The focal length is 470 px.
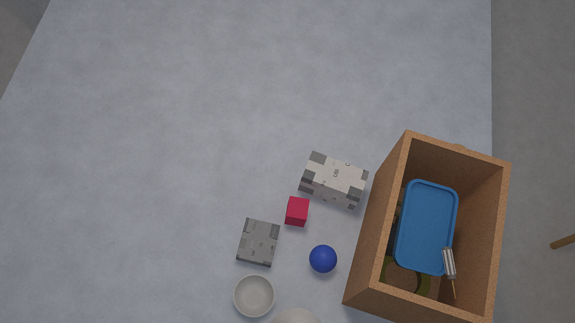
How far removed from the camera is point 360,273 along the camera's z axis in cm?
84.2

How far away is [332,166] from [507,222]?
121.1 centimetres

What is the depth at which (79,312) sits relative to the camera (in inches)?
34.94

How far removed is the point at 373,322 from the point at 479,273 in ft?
0.790

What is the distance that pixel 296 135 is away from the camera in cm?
108.1

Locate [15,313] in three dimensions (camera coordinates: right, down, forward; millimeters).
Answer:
(-510, 286, 877)

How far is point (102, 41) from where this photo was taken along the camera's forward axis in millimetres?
1135

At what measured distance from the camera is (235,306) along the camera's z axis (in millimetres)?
900

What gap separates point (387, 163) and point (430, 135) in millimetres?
232

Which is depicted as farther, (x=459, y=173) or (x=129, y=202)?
(x=129, y=202)

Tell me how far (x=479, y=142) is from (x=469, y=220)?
27.2 cm

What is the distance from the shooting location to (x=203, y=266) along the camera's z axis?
3.091ft

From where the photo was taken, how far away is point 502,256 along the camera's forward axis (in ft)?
5.903

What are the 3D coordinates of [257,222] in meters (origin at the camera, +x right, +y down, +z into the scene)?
(-0.061, 0.125, 0.959)

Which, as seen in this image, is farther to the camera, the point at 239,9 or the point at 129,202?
the point at 239,9

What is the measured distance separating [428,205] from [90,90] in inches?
30.98

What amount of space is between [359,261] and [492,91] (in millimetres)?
1536

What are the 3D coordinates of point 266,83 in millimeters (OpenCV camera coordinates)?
(-50, -189, 1130)

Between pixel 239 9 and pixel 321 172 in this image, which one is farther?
pixel 239 9

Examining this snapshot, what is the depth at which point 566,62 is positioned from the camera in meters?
2.215

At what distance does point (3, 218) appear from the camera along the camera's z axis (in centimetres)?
94.5
